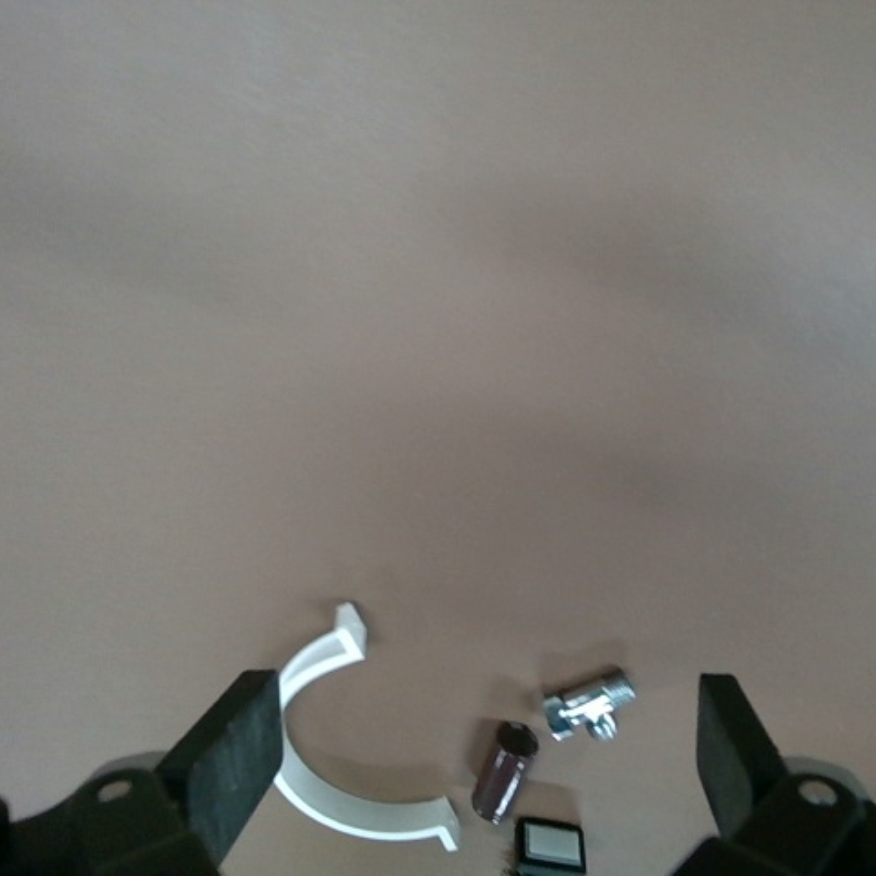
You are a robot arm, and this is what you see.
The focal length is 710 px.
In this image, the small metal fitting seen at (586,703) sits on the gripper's right.
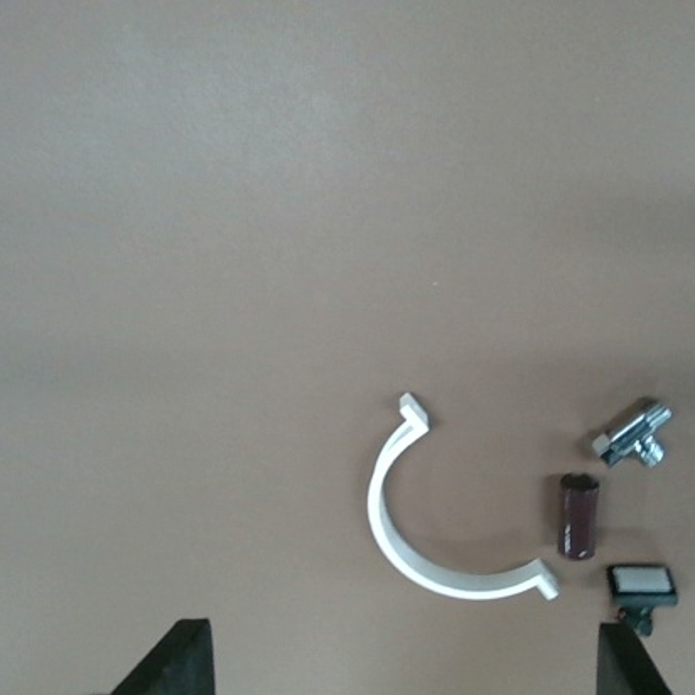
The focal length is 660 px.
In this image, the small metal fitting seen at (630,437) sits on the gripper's right.
